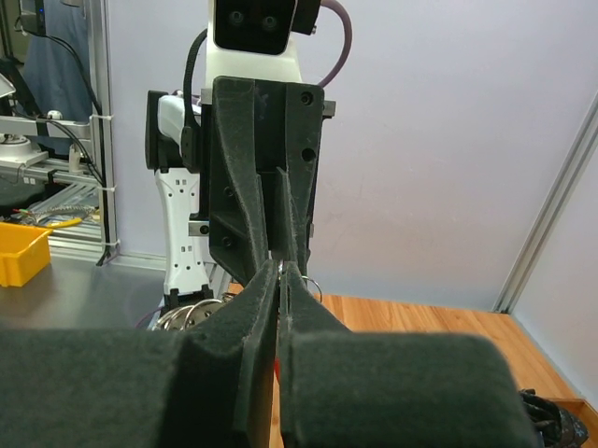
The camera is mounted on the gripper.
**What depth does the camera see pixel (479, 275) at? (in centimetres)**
93.9 cm

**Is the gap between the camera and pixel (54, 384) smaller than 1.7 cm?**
no

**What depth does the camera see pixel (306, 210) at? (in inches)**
7.1 in

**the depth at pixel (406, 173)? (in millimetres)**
824 mm

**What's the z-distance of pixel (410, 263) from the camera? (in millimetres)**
918 mm

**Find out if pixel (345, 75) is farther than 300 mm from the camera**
yes

